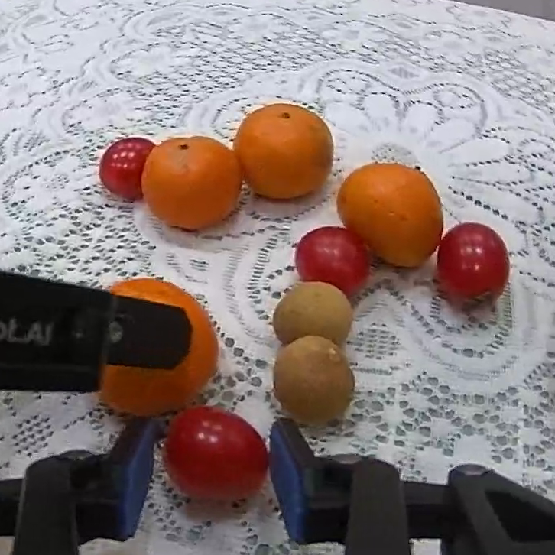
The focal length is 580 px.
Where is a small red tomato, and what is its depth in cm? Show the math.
Position in the image: (215, 456)
Edge pixels: (213, 500), (218, 409)
Size in the image = sqrt((218 - 213)^2 + (500 - 409)^2) = 91 px
Physical size: about 2.7 cm
Distance from the camera = focal length * physical size / size in the image = 580 * 2.7 / 91 = 17.2 cm
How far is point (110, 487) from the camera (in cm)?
9.6
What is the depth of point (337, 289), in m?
0.204
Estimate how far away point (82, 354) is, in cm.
10.3
